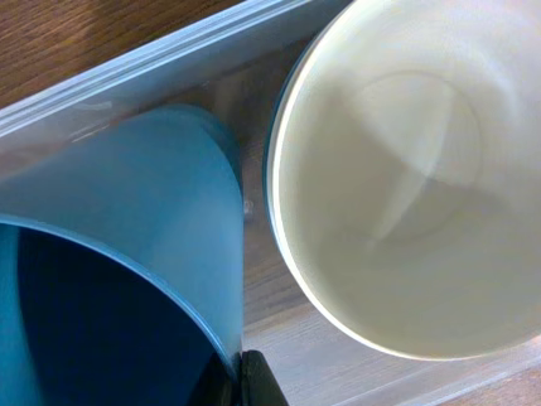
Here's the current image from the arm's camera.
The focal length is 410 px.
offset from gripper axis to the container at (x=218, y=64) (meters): left 0.012 / up 0.053
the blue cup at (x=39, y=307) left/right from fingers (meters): left 0.069
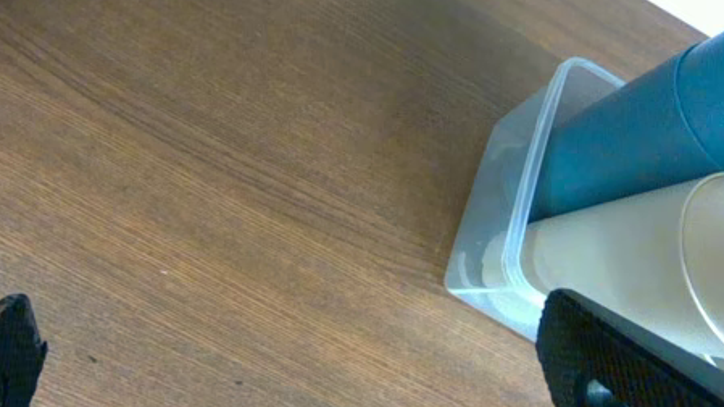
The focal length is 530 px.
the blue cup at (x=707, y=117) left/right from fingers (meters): right 0.213
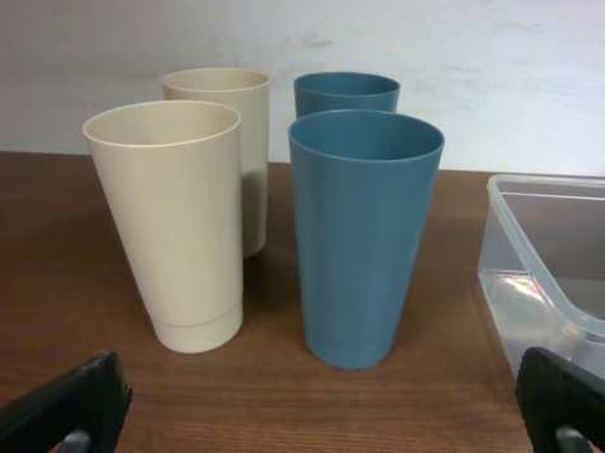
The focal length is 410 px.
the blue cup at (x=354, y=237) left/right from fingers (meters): right 0.016
